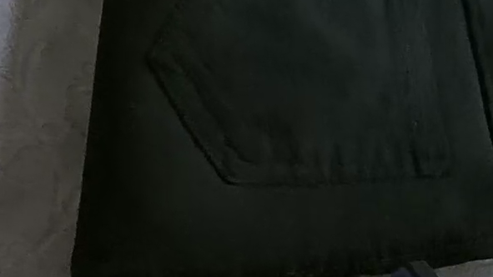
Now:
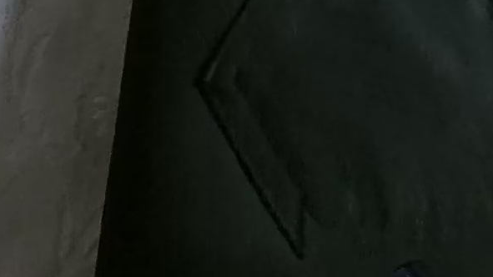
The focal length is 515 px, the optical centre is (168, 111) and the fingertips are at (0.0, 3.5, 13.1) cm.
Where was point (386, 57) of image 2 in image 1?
[291, 37]
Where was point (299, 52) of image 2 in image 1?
[222, 39]
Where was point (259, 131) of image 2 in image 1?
[195, 95]
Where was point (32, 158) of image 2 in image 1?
[32, 136]
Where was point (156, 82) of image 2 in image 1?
[117, 65]
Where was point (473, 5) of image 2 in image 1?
out of view
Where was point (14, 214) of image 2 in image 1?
[19, 180]
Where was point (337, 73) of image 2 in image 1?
[251, 51]
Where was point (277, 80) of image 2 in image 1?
[205, 60]
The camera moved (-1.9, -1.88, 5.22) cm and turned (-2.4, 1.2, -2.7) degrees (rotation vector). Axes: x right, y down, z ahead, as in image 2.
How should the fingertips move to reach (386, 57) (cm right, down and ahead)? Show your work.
In image 1: (291, 37)
Lens distortion: too large to triangulate
Depth by eye ≈ 14.0 cm
Right of the camera ≈ 6.3 cm
Down from the camera ≈ -1.6 cm
From the fingertips = (right, down, depth) − fingertips = (6.3, -1.6, 14.0) − (0.0, 3.5, 13.1) = (6.3, -5.1, 0.9) cm
If I closed now, would that point be between the fingertips? no
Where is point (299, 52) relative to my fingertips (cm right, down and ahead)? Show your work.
In image 1: (222, 39)
Lens distortion: small
With the camera's turn undone = (222, 39) rotated by (2.4, -1.2, 2.7) degrees = (215, 19)
Disparity in x = 215 − 299 = -84 px
Pixels from centre = 215 − 168 = 47 px
Depth = (focal length × move right − pixels from centre × move ahead) / disparity = (515 × (-1.9) − 47 × 5.22) / (-84) = (-978.5 − 245.34) / (-84) = -1223.84 / (-84) = 14.6 cm
Right of the camera = (x − centre x) × depth / focal length = (299 − 168) × 14.6 / 515 = 3.7 cm
Down from the camera = (y − centre y) × depth / focal length = (52 − 111) × 14.6 / 515 = -1.7 cm
From the fingertips = (right, down, depth) − fingertips = (3.7, -1.7, 14.6) − (0.0, 3.5, 13.1) = (3.7, -5.2, 1.5) cm
If I closed now, would that point be between the fingertips? no
